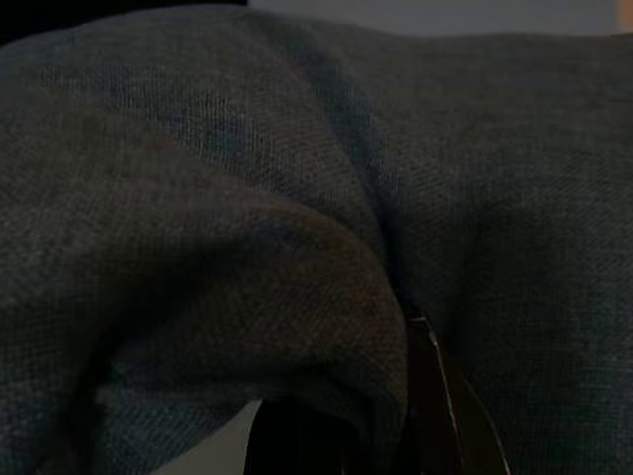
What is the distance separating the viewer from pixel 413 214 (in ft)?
0.322

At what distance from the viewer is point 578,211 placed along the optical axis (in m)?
0.099

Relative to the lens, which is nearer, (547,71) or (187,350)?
(187,350)

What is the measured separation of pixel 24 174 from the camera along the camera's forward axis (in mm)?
64

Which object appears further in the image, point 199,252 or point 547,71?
point 547,71

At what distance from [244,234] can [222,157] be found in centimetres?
2.5

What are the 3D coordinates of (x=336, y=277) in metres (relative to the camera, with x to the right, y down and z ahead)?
(0.003, 0.005, 0.066)

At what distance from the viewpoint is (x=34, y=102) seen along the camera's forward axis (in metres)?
0.081

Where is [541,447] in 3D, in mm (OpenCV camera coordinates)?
(37, 35, 87)

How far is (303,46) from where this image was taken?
118mm

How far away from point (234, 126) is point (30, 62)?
0.041 meters

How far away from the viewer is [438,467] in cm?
6.6

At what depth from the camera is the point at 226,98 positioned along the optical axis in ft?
0.305

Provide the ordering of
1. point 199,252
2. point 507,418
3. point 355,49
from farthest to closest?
point 355,49 → point 507,418 → point 199,252

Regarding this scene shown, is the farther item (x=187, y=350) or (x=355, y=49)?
(x=355, y=49)

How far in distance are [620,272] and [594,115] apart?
0.132 feet

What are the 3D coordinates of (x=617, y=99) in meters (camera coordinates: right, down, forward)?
(0.068, -0.031, 0.121)

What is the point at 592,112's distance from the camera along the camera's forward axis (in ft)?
0.383

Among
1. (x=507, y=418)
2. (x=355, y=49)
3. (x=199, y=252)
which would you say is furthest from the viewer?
(x=355, y=49)

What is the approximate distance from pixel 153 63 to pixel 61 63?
16 mm

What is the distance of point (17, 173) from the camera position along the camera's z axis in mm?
64

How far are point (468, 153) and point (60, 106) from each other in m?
0.074

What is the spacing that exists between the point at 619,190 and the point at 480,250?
0.029 m
